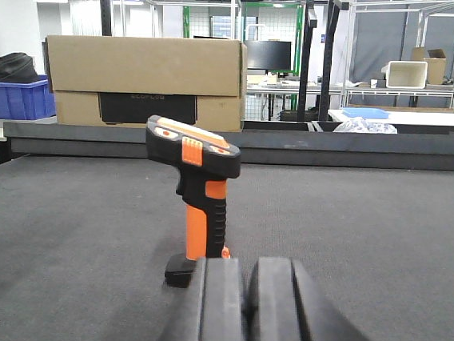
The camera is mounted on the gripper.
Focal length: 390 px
Before I do anything, I need to know how wide the larger cardboard box at (115, 82) is.
(A) 0.20 m
(B) 0.05 m
(C) 0.10 m
(A)
What's the real length of the larger cardboard box at (115, 82), longest dimension?
(A) 0.24 m
(B) 0.48 m
(B)
Determine whether the blue bin at (16, 100) or the larger cardboard box at (115, 82) is closer to the camera.
(A) the blue bin
(B) the larger cardboard box
(B)
How far is the larger cardboard box at (115, 82) from the blue bin at (16, 100)?
(A) 0.25 m
(B) 0.48 m
(C) 1.81 m
(D) 0.93 m
(D)
